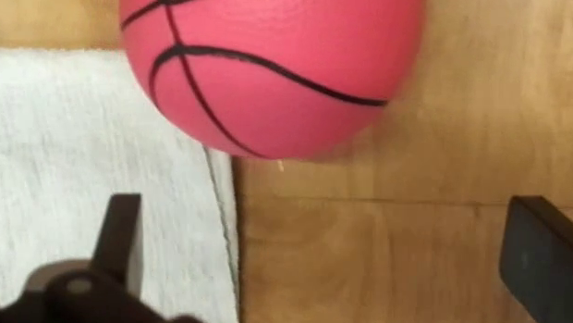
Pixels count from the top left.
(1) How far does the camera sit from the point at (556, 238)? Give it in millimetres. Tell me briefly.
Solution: The distance from the camera to the point at (556, 238) is 147 mm.
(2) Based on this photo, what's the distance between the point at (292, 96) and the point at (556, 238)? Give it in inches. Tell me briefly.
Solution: Going straight from the point at (292, 96) to the point at (556, 238) covers 4.0 in.
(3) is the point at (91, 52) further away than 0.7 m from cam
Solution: No
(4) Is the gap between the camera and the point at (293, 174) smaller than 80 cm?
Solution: Yes
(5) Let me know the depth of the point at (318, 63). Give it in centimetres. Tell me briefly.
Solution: Seen from the camera, the point at (318, 63) lies at a depth of 22.1 cm.
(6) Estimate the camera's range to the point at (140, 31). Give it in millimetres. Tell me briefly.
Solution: The point at (140, 31) appears at a camera distance of 232 mm.
